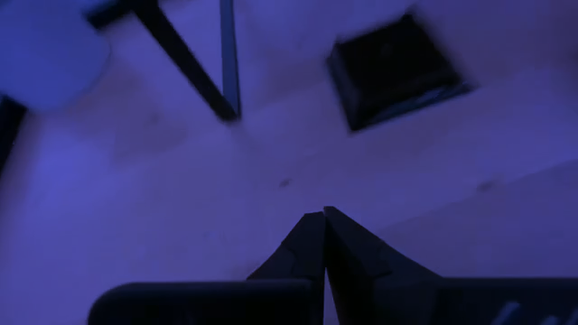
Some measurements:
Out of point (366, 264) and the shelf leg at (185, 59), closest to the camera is point (366, 264).
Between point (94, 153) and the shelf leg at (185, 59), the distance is 14 cm.
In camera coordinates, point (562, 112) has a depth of 12 cm.
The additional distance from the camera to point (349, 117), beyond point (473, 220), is 4 cm.
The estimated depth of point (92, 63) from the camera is 26 cm.
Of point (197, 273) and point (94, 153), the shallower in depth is point (197, 273).
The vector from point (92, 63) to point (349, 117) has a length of 25 cm.
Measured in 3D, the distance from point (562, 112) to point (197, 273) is 18 cm.
